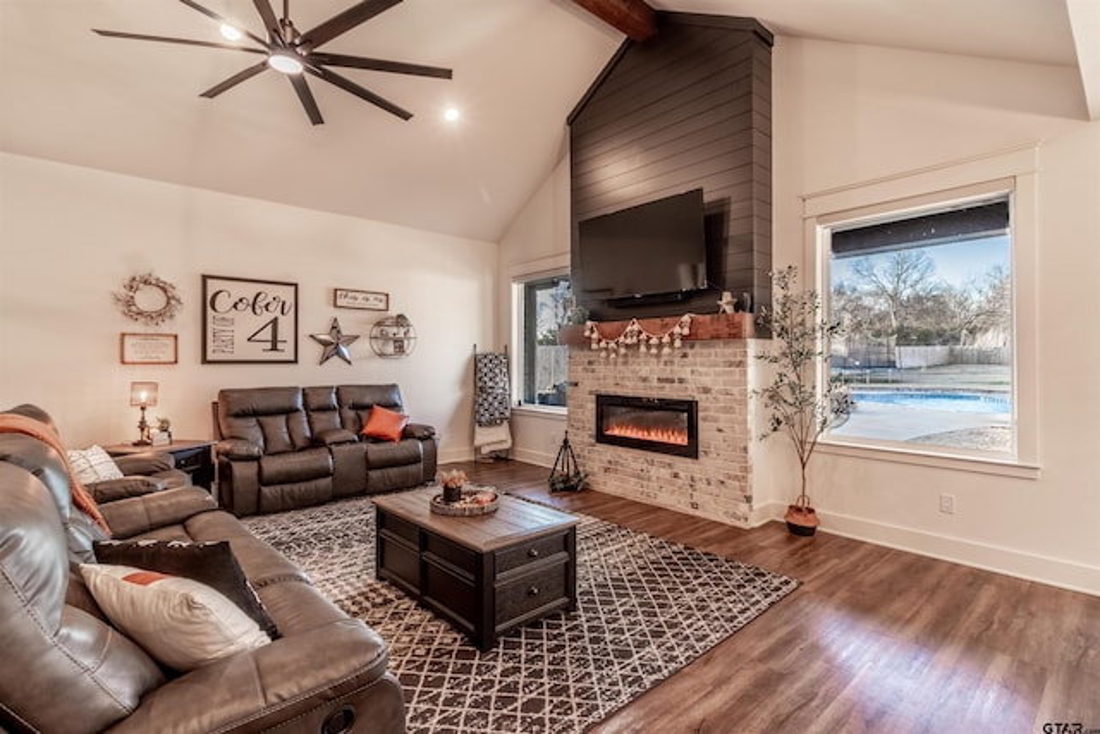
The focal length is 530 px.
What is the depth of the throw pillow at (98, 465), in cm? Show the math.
Edges: (67, 451), (123, 477)
Real size ≈ 35.4 cm
Size in the image = √((123 - 67)² + (477 - 451)²) = 62 px
Depth = focal length × real size / size in the image = 530 × 35.4 / 62 = 302.6 cm
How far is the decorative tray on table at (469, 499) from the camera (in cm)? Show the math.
Edges: (430, 500), (500, 501)
Real size ≈ 37.0 cm
Size in the image = √((500 - 430)² + (501 - 500)²) = 70 px
Depth = focal length × real size / size in the image = 530 × 37.0 / 70 = 280.1 cm
